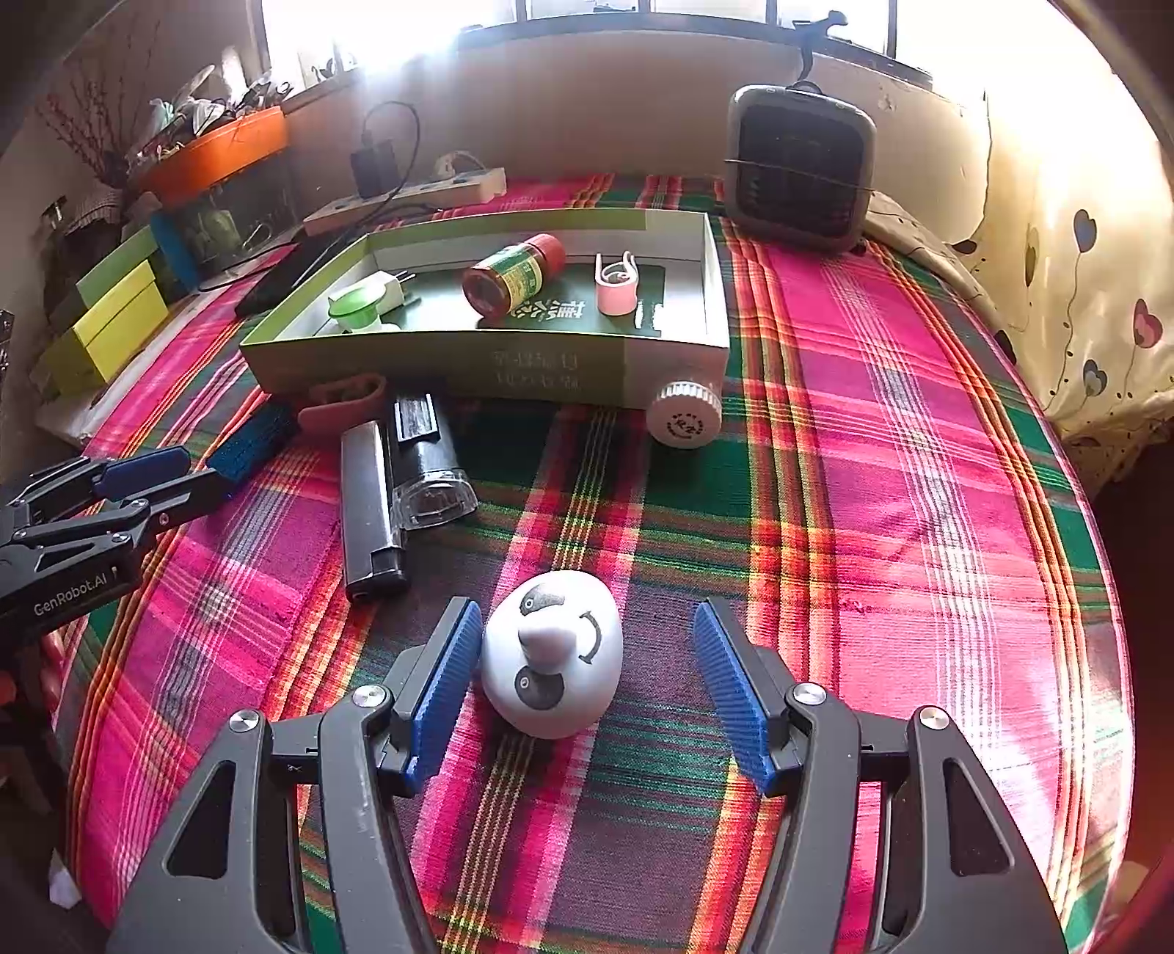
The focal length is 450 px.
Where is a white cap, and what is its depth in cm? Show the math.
Pixel: (682, 415)
Edge pixels: (646, 414), (721, 414)
Span in pixels = 721 − 646 = 75 px
True span ≈ 2.6 cm
Distance = focal length × true span / span in pixels = 450 × 2.6 / 75 = 15.6 cm
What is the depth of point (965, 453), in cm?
15.7
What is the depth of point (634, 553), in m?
0.140
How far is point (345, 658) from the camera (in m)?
0.122
